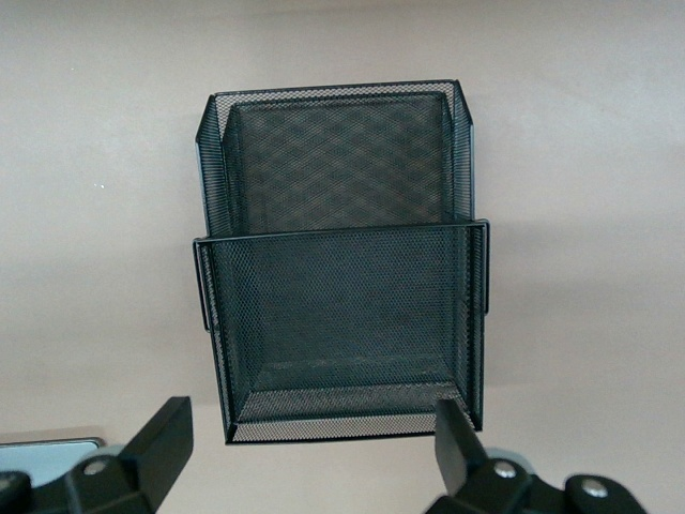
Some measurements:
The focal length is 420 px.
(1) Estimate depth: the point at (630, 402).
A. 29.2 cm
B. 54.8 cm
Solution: B. 54.8 cm
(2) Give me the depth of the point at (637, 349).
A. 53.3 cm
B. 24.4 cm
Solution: A. 53.3 cm
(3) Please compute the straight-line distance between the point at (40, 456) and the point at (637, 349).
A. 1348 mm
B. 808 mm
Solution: B. 808 mm
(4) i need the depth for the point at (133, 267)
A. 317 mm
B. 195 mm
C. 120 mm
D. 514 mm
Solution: D. 514 mm
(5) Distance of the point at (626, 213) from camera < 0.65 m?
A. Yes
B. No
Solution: A. Yes
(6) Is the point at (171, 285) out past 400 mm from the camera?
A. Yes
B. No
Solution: A. Yes
